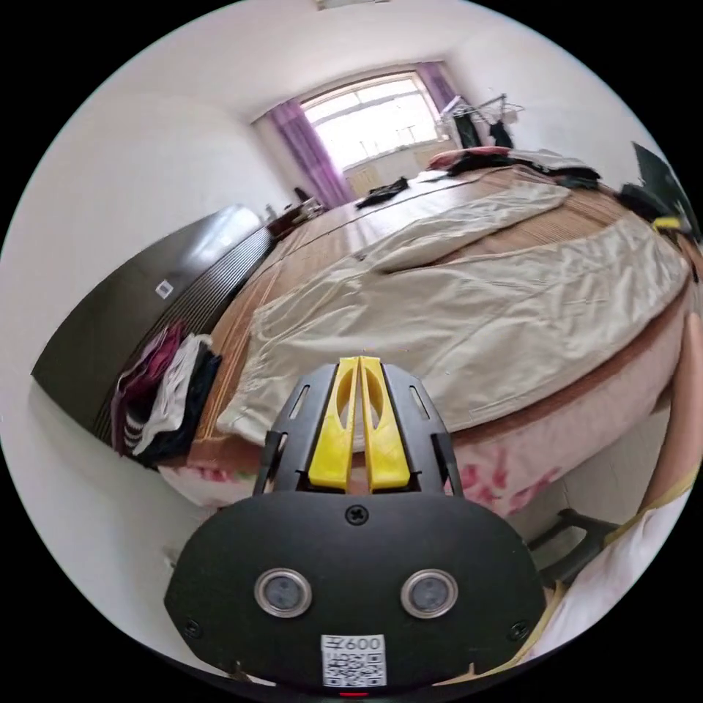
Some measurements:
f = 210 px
The actual distance between point (x=427, y=200) and point (x=370, y=177) is close to 408 centimeters.
Measured in 3D, the distance from point (x=223, y=486) to point (x=508, y=463) is 59 centimeters.
From the look of it, point (x=338, y=179) is 362 centimeters from the camera.
In this photo, of point (x=281, y=389) and point (x=444, y=187), the more distant one is point (x=444, y=187).
The camera is separated from point (x=370, y=177) by 362 centimeters.
